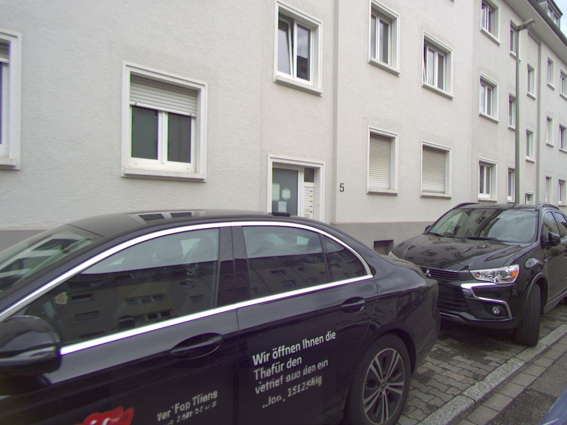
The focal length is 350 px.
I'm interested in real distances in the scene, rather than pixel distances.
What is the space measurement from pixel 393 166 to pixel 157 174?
628 cm

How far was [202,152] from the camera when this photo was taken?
5.95 meters

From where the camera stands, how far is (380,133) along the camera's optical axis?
8.99 m

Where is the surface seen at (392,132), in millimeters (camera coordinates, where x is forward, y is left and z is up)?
(9112, -2885, 2032)

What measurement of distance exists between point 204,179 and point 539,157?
18344mm

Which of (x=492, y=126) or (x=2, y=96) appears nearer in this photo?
(x=2, y=96)

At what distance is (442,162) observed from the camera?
36.4 feet

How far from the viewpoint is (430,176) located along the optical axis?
10567 mm

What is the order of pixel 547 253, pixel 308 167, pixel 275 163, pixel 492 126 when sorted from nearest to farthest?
pixel 547 253 < pixel 275 163 < pixel 308 167 < pixel 492 126

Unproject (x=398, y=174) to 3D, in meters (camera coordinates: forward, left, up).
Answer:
(9.30, -3.09, 0.99)

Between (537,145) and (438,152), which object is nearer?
(438,152)

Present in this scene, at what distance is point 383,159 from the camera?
30.1 feet

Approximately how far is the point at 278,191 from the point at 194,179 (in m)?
1.96

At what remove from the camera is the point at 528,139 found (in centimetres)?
1685

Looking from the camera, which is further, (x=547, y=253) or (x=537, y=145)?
(x=537, y=145)

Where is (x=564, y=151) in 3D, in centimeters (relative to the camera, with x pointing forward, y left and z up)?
(1955, -1625, 338)

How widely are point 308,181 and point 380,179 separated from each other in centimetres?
220

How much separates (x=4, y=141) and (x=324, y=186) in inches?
215

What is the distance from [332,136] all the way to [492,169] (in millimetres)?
9577

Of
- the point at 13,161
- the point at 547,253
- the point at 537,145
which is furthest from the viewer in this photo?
the point at 537,145

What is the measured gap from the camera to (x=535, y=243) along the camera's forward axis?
4.07 m

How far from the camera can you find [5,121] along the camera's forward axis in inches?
179

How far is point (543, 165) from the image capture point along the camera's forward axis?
1728 centimetres
